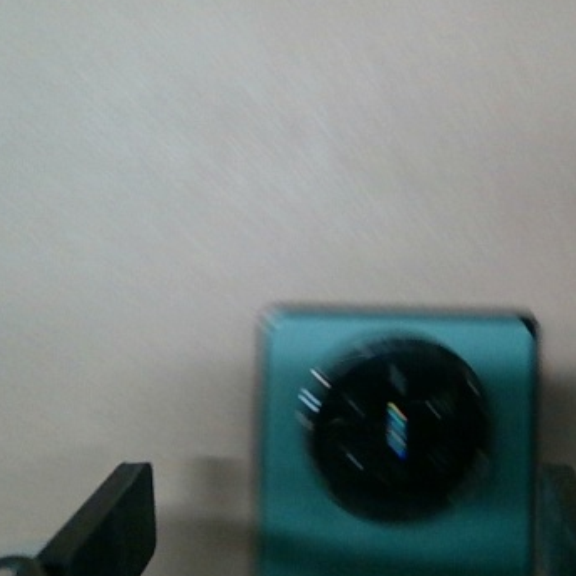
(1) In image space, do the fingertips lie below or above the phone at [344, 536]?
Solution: above
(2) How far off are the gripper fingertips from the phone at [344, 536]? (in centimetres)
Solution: 1.6
